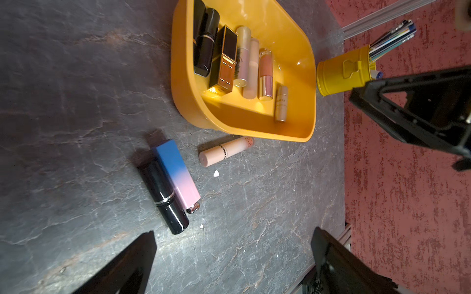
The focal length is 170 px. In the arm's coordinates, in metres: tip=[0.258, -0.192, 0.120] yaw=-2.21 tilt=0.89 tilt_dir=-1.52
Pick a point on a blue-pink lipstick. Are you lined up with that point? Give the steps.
Blue-pink lipstick: pixel (176, 173)
Spot straight below the gripper: (169, 204)
Error right in the picture ≈ 0.006 m
Error up in the picture ≈ 0.028 m
Picture right, in the arm's axes = (cos(yaw), sin(yaw)) = (cos(-2.21), sin(-2.21)) = (-0.597, -0.803)
Picture up, in the arm's axes = (-sin(yaw), cos(yaw)) = (0.803, -0.597)
Move = error right × picture right + error up × picture up = 0.006 × (-0.597, -0.803) + 0.028 × (0.803, -0.597) = (0.019, -0.022) m
Goal = tip + move = (0.258, -0.192) + (0.019, -0.022) = (0.277, -0.214) m
Distance to move = √(0.019² + (-0.022)²) = 0.029 m
Lined up (within 0.02 m)? 0.029 ≥ 0.02, so no
